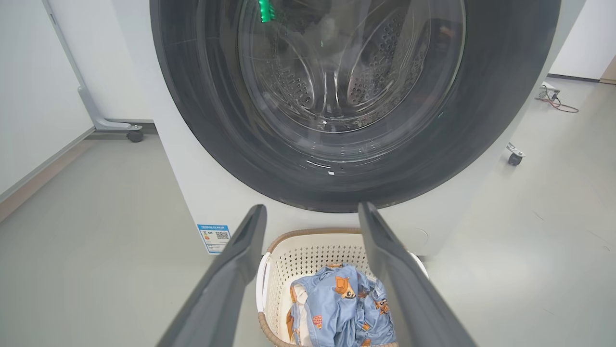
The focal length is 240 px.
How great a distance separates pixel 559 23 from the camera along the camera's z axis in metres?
0.279

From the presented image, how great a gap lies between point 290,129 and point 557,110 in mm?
2219

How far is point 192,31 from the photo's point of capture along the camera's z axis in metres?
0.272

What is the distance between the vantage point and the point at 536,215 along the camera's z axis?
30.22 inches

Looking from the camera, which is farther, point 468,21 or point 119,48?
point 119,48

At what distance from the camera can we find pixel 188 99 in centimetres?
31.6

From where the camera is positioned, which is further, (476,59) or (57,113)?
(57,113)

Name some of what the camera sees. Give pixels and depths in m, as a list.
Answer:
- shut door [193, 97]: 0.315 m

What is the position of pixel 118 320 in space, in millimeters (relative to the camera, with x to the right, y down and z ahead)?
(-394, 280, 472)

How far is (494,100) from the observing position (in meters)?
0.309

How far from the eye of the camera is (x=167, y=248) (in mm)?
612

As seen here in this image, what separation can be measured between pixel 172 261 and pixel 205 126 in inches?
16.29

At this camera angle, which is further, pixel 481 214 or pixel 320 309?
pixel 481 214

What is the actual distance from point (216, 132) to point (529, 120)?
187.9 centimetres

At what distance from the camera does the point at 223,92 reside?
1.046 ft

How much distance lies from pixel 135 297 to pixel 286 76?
56.4 centimetres

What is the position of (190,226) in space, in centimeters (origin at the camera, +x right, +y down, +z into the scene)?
(-33.4, 11.6, 67.1)

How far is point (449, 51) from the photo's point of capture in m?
0.306
